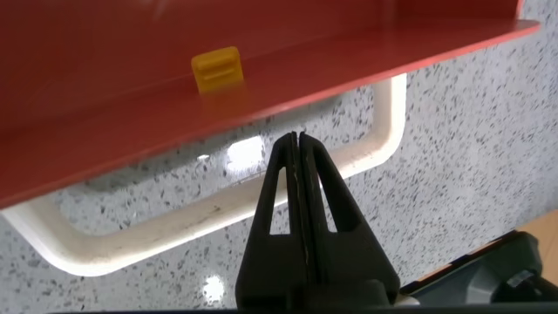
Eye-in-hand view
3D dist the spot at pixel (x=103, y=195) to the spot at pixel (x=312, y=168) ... 0.102 m
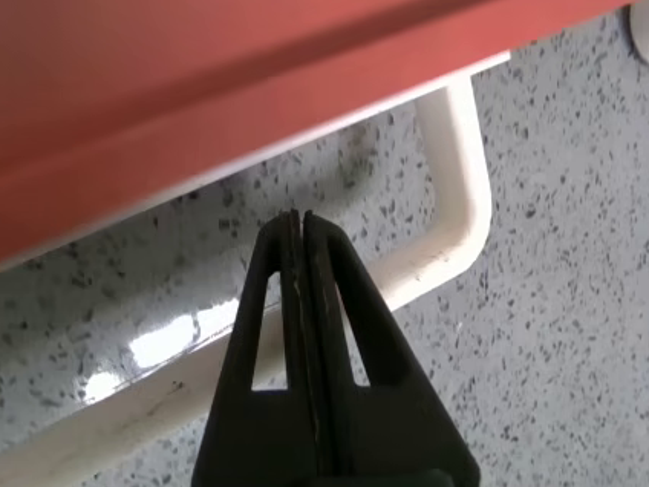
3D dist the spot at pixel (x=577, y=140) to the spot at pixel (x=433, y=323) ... 0.095 m
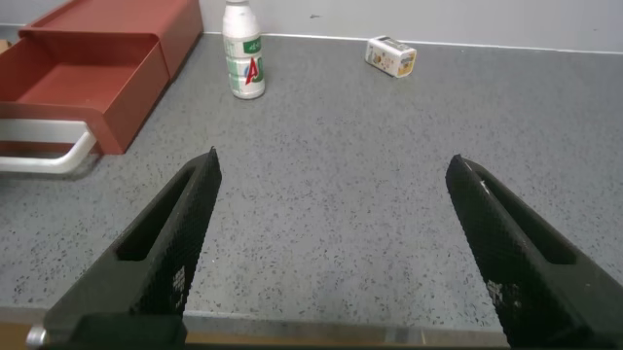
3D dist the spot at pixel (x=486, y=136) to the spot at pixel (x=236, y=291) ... 0.368 m
